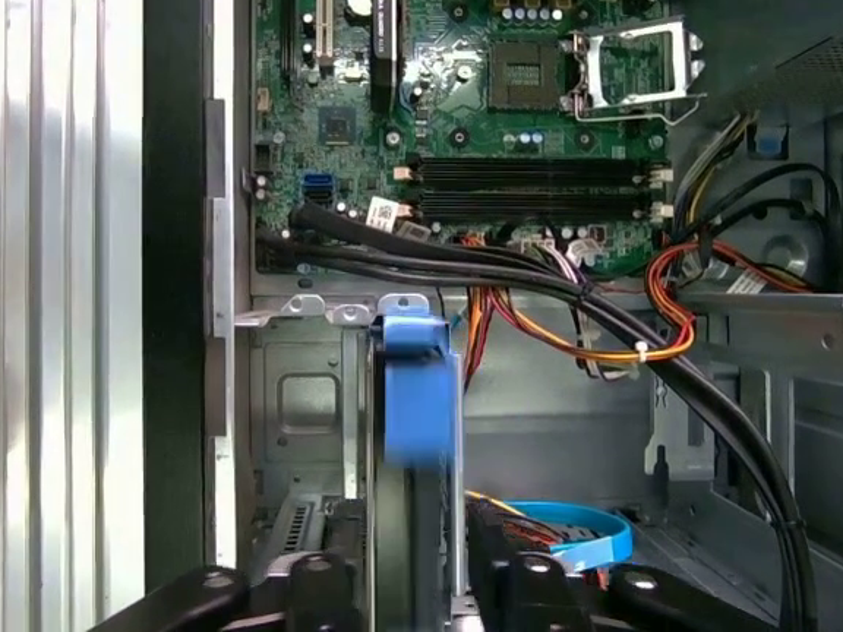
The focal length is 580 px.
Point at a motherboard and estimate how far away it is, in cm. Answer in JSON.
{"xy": [417, 69], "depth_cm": 33.9}
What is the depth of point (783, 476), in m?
0.23
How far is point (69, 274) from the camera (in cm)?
34.8
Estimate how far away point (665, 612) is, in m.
0.10
